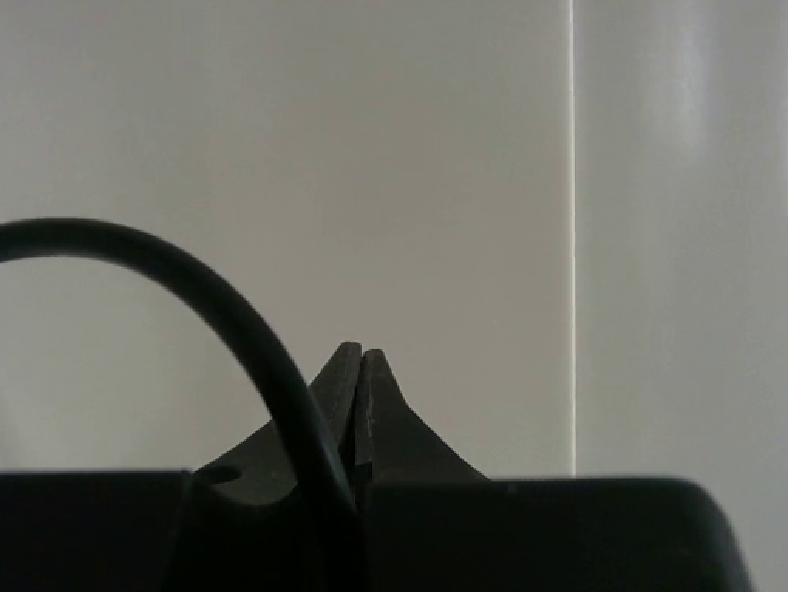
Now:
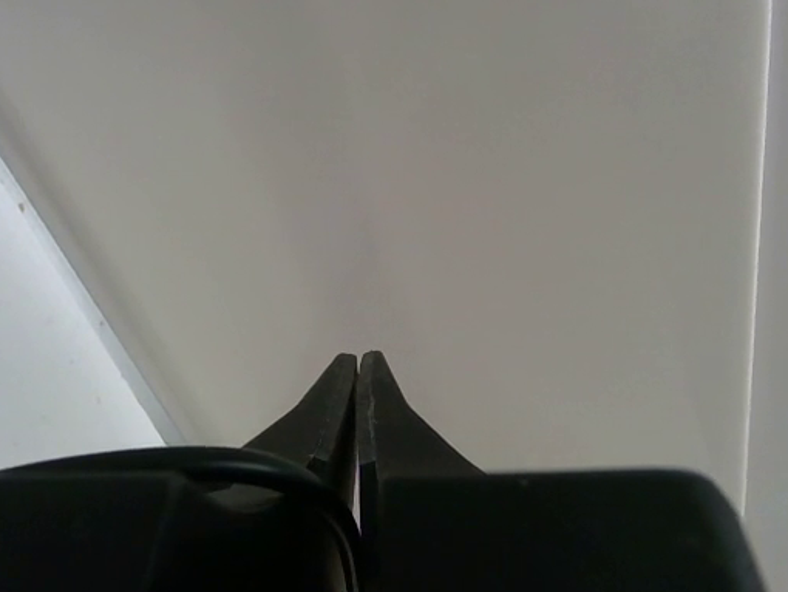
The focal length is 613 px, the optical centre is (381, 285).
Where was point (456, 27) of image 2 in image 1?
[309, 84]
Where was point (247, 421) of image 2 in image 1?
hidden
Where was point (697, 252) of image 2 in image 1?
[521, 316]
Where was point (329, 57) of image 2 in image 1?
[192, 100]
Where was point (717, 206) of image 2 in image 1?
[536, 272]
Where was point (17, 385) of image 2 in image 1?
out of view
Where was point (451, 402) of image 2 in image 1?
hidden
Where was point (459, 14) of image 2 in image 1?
[312, 73]
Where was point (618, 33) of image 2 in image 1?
[448, 105]
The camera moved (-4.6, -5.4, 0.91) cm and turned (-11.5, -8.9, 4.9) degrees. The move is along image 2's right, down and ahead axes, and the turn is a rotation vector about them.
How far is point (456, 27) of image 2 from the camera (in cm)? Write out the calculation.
Same point in image 1: (309, 84)
Lens distortion: small
With the camera's turn undone = (309, 84) rotated by (11.5, 8.9, -4.9) degrees = (379, -58)
Shift in y = -58 − 27 = -85 px
Pixels from centre = -58 − 285 = -343 px
Depth = (focal length × move down − pixels from centre × move ahead) ÷ shift = (613 × (-5.4) − (-343) × 0.91) ÷ (-85) = (-3310.2 − (-312.13)) ÷ (-85) = -2998.07 ÷ (-85) = 35.3 cm
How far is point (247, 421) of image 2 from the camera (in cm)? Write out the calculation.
Same point in image 1: hidden, so can't triangulate
Estimated depth ≈ 64.5 cm
